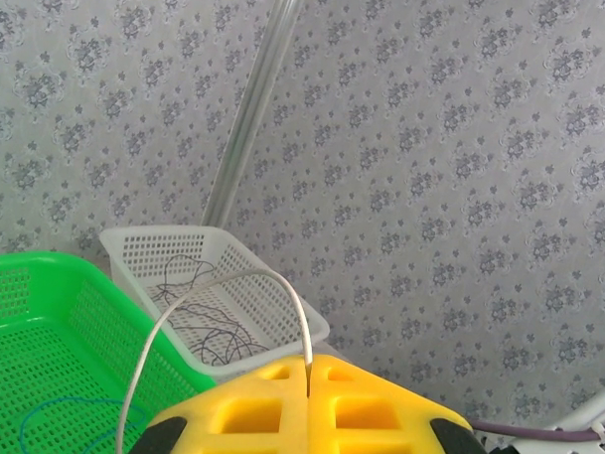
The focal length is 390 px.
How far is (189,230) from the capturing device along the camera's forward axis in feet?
2.499

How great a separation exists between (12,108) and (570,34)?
81.7 cm

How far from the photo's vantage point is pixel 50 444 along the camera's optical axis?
0.412 meters

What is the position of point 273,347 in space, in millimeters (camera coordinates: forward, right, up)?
(688, -51, -213)

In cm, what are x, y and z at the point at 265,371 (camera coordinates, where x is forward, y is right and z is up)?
(8.0, -0.8, -3.0)

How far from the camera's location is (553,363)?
64.3 cm

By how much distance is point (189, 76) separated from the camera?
73.4cm

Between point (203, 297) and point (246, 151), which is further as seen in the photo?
point (246, 151)

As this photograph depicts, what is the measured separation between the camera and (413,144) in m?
0.728

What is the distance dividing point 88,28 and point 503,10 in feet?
2.102

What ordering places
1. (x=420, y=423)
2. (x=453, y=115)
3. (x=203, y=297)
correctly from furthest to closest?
(x=203, y=297) > (x=453, y=115) > (x=420, y=423)

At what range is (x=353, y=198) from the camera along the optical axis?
2.631 ft

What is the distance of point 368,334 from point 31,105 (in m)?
0.706

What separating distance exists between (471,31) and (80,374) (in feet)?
2.602

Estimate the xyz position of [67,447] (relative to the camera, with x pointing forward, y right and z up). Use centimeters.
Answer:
(41.2, -25.4, -23.8)

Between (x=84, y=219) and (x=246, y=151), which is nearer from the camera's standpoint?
(x=84, y=219)

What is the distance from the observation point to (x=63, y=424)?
0.433 meters

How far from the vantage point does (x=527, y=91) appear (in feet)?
2.055

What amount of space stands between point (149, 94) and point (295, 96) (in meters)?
0.304

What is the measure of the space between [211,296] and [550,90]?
2.241 ft

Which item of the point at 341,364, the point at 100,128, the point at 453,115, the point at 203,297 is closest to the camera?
the point at 341,364

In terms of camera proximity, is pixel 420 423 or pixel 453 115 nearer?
pixel 420 423

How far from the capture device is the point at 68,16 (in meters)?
0.529
